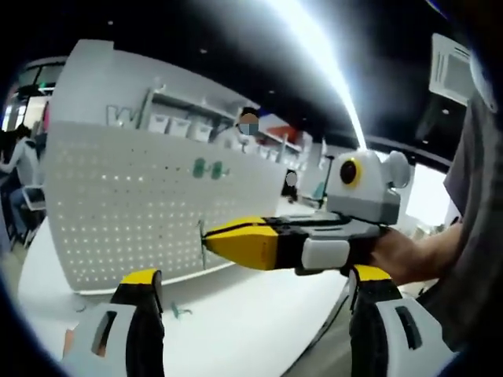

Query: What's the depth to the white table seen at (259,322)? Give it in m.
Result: 0.314 metres.
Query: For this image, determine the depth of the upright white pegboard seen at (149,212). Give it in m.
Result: 0.295 metres.
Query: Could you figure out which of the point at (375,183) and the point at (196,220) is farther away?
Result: The point at (196,220).
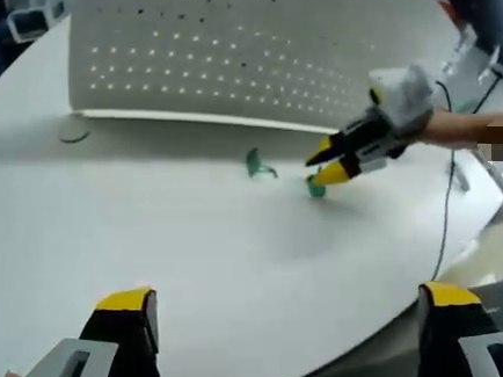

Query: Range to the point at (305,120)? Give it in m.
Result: 0.443 metres.
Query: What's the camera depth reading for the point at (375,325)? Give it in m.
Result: 0.230 metres.
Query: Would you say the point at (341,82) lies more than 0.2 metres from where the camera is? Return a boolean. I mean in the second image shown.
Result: True
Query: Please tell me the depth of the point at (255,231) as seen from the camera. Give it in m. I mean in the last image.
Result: 0.272 metres.
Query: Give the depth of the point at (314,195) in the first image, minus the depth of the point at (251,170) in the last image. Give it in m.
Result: 1.835 metres.
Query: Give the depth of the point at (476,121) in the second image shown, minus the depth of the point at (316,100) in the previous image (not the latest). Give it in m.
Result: -2.734 metres.
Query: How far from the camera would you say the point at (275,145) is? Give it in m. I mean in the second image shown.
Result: 0.392 metres.
